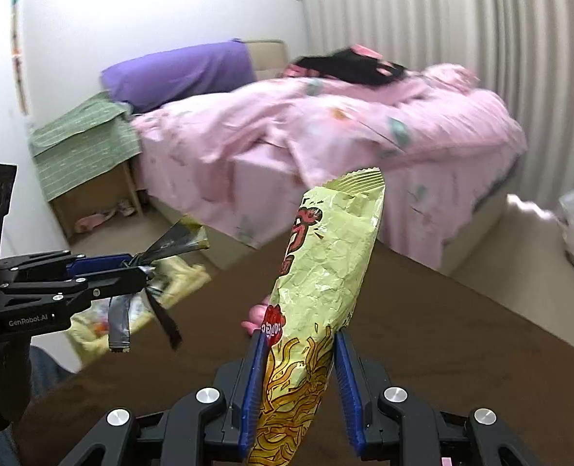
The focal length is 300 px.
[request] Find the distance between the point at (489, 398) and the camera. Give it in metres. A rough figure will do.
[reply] 0.23 metres
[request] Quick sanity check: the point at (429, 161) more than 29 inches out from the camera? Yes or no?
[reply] no
